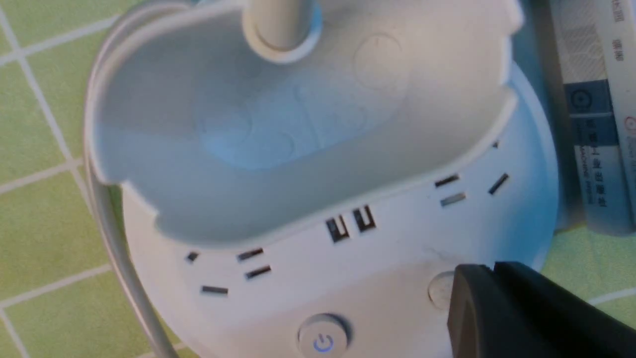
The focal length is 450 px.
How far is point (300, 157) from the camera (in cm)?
13.3
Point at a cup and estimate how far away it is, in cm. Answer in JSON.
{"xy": [278, 149], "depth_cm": 13.2}
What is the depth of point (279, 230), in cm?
7.8
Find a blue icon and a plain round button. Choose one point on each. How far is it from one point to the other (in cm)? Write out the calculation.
Blue icon: pixel (323, 340), depth ≈ 14.1 cm
Plain round button: pixel (438, 290), depth ≈ 14.2 cm
Offset across the image ≈ 4.0 cm
Depth offset = 14.2 − 14.1 = 0.1 cm
Total distance = √(offset across the image² + depth offset²) = √(4.0² + 0.1²) = 4.0 cm
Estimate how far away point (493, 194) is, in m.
0.139
